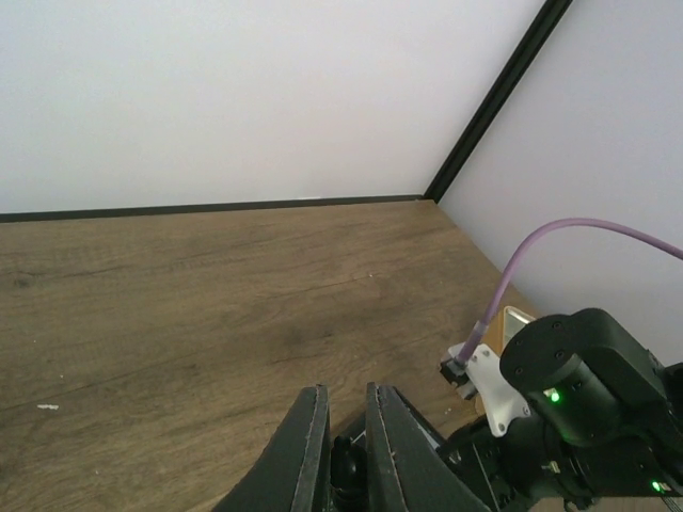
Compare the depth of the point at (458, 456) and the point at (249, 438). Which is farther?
I'd go with the point at (249, 438).
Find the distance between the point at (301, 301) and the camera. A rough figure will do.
I'd estimate 55 cm.
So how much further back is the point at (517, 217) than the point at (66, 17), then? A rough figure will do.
It's 44 cm farther away.
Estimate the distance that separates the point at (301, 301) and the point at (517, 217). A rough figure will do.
Estimated: 51 cm.
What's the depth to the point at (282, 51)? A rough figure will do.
Roughly 53 cm.
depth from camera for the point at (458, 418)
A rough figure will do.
The depth is 51 cm.
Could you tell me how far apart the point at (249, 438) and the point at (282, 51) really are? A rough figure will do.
~46 cm
